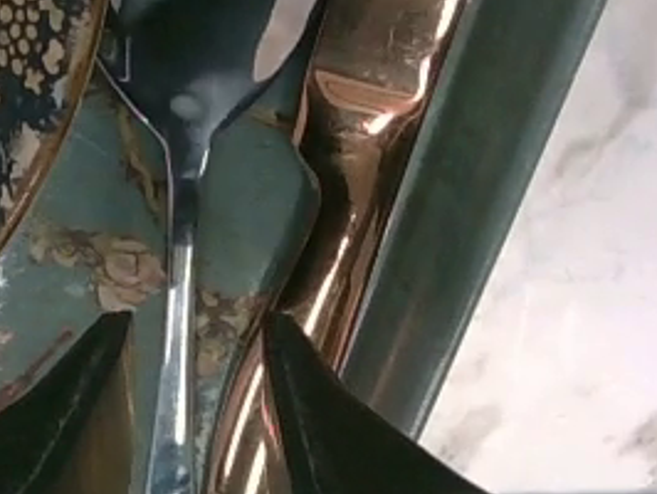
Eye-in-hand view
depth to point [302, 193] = 6.2 inches.
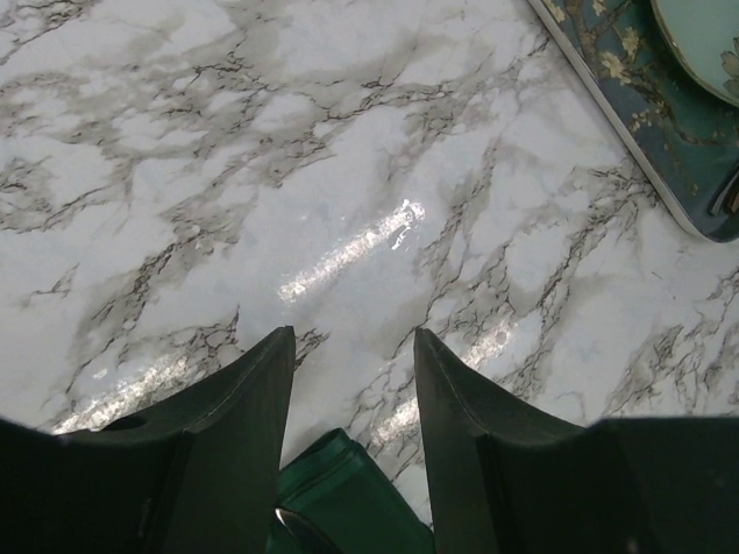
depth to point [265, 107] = 11.7 inches.
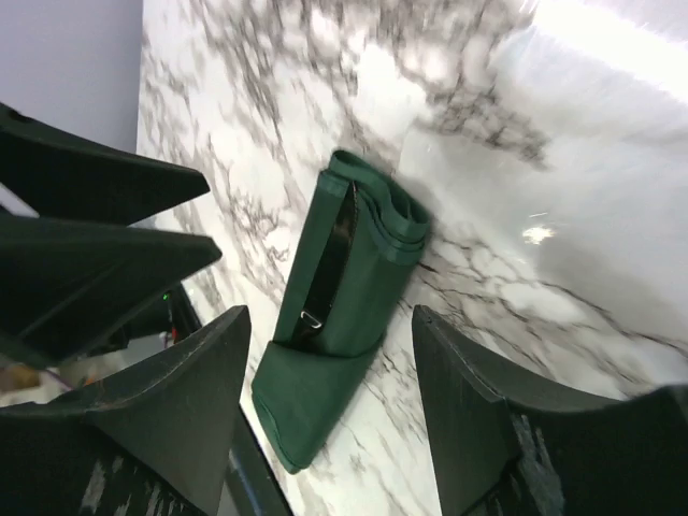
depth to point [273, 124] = 12.6 inches.
